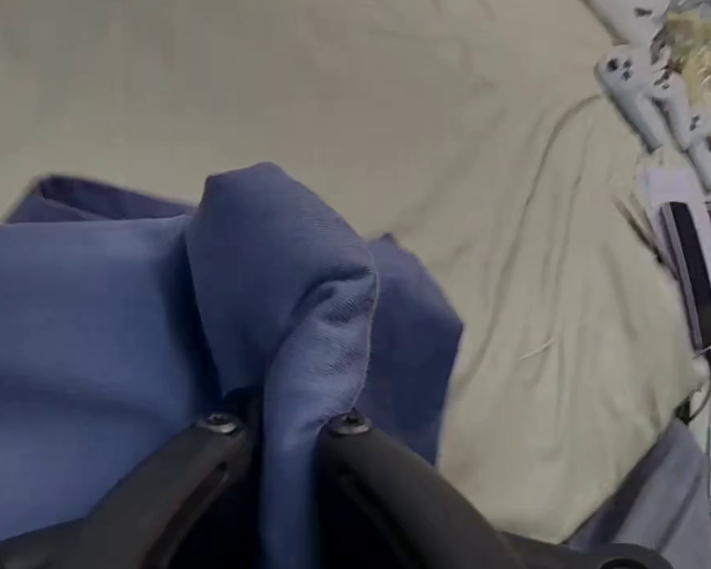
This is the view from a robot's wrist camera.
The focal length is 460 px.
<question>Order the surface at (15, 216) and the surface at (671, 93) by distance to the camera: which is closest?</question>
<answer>The surface at (15, 216)</answer>
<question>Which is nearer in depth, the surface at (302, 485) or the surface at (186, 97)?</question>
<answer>The surface at (302, 485)</answer>
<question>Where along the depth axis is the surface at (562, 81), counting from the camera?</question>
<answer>Around 41.6 centimetres</answer>
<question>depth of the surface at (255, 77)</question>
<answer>Around 23.0 centimetres</answer>
